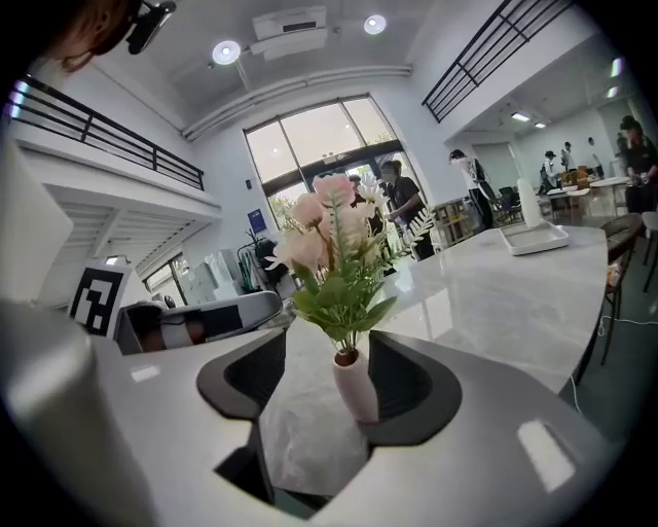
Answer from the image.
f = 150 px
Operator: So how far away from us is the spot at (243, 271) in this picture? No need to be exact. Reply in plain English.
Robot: The distance between the lens and the spot at (243, 271) is 9 ft.
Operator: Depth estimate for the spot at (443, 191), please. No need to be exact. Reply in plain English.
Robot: The spot at (443, 191) is at a depth of 9 ft.
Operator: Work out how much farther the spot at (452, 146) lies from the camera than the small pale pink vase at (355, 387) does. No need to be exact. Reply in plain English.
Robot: The additional distance from the camera to the spot at (452, 146), beyond the small pale pink vase at (355, 387), is 9 ft.
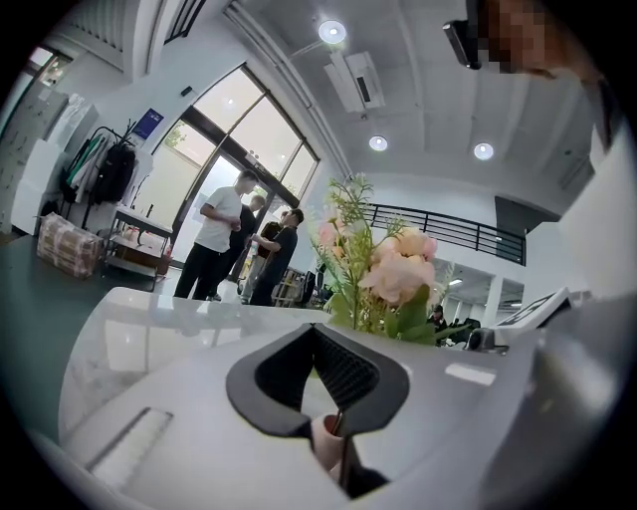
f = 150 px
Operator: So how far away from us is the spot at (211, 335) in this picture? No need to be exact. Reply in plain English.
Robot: The distance between the lens and the spot at (211, 335) is 1 ft.
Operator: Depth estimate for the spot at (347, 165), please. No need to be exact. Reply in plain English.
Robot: The spot at (347, 165) is at a depth of 15 ft.
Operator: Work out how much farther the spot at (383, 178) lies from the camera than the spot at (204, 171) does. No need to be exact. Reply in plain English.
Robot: The additional distance from the camera to the spot at (383, 178), beyond the spot at (204, 171), is 7 ft.
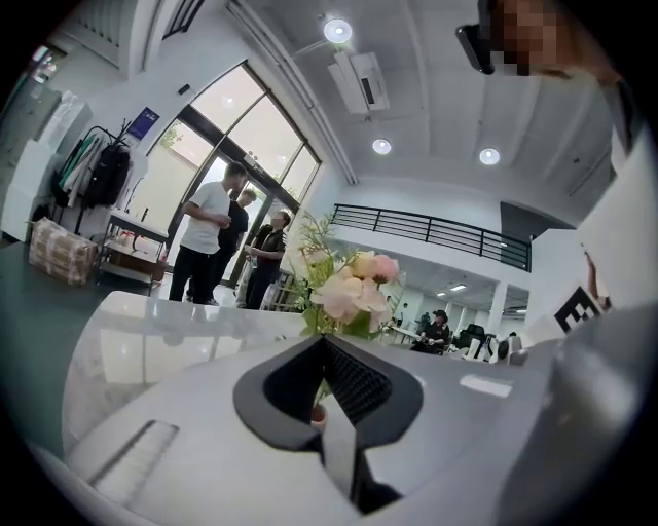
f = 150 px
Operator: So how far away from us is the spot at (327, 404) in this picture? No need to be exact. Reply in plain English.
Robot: The distance between the lens and the spot at (327, 404) is 1 ft.
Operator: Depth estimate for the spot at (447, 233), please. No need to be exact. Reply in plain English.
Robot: The spot at (447, 233) is at a depth of 11 ft.
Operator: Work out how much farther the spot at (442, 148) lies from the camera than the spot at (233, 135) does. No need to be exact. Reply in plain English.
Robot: The additional distance from the camera to the spot at (442, 148), beyond the spot at (233, 135), is 4 ft.
